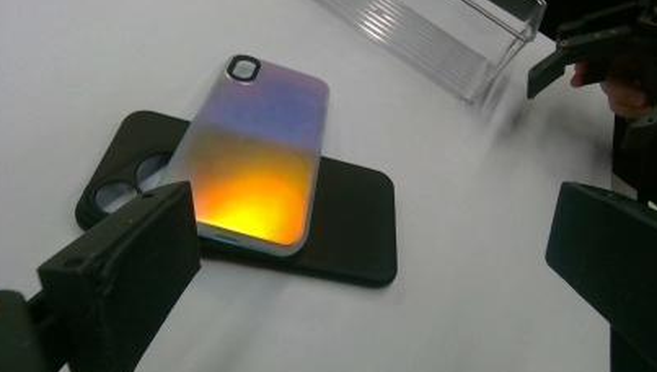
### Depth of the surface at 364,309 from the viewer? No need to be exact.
19 cm.

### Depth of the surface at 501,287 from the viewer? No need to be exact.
22 cm.

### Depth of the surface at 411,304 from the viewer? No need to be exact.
20 cm.

